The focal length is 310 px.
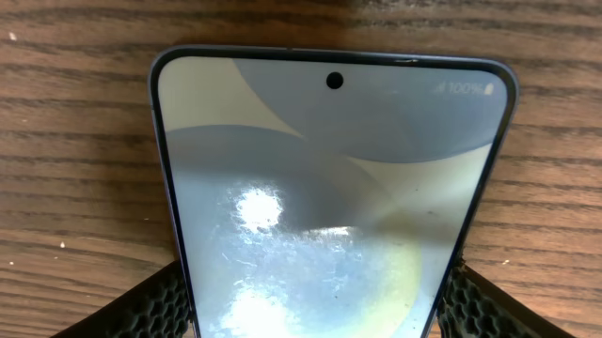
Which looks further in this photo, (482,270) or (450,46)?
(482,270)

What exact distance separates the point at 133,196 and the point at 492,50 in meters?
0.10

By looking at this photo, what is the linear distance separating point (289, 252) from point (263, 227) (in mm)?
10

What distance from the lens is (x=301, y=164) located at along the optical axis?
0.07 metres

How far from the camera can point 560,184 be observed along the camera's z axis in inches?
3.19

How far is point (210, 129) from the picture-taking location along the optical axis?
2.74 inches

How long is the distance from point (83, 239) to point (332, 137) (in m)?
0.08

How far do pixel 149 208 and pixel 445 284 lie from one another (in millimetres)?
86

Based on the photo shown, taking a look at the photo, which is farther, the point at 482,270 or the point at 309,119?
the point at 482,270

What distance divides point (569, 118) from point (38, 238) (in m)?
0.15

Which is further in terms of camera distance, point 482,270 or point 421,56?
point 482,270

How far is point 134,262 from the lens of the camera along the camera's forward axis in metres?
0.10

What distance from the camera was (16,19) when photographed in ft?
0.21

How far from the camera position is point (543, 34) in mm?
64

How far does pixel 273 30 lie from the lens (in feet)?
0.21

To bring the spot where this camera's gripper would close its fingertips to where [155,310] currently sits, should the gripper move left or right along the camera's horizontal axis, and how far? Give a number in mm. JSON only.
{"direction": "left", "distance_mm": 36}

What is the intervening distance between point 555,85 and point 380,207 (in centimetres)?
4.8

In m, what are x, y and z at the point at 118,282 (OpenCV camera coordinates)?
(-0.060, 0.037, 0.099)

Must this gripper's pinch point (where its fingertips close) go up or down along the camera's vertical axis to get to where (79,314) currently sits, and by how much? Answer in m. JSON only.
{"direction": "down", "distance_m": 0.017}

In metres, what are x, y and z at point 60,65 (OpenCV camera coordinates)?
(-0.054, -0.023, 0.067)

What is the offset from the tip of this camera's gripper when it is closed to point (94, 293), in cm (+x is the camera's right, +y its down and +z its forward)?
(-6.8, 0.8, 0.6)

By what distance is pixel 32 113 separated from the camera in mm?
72

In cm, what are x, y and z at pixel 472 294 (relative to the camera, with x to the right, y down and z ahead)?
(3.9, 2.8, 6.9)

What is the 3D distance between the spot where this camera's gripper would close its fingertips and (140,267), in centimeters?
5.0

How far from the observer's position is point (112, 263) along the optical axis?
0.10 metres
